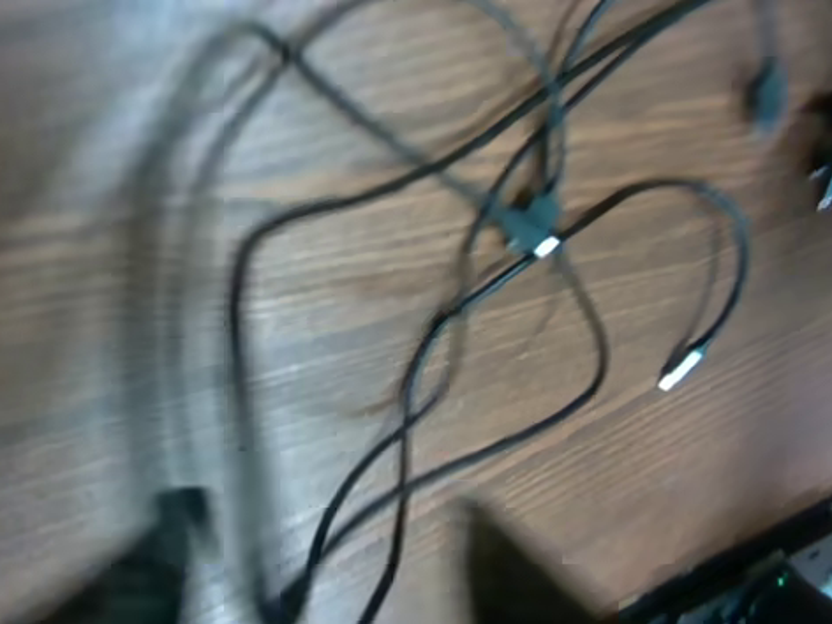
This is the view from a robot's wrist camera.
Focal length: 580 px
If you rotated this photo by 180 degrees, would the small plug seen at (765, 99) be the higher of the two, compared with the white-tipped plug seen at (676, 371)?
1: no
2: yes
1
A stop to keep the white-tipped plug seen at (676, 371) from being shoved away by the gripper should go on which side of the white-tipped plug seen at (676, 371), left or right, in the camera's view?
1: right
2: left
1
